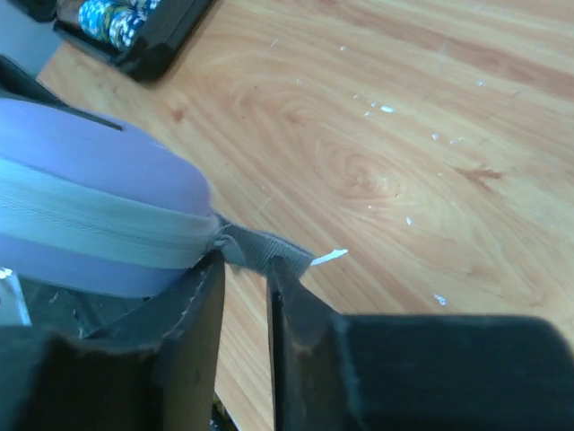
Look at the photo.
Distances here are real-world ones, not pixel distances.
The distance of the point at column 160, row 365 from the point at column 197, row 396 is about 4.0 cm.
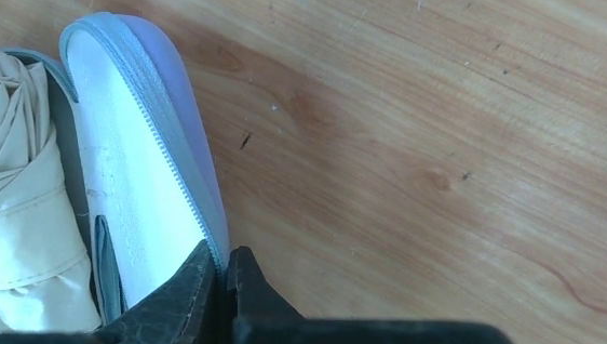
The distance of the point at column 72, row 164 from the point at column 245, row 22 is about 8.8 cm.
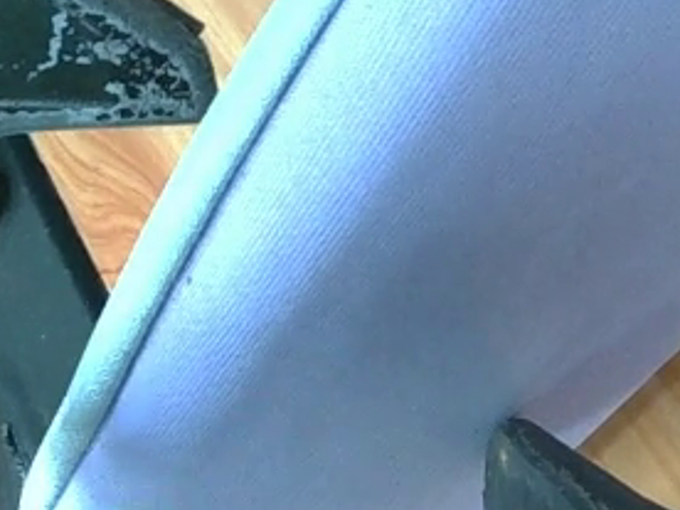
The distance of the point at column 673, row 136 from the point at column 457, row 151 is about 2.8 cm.
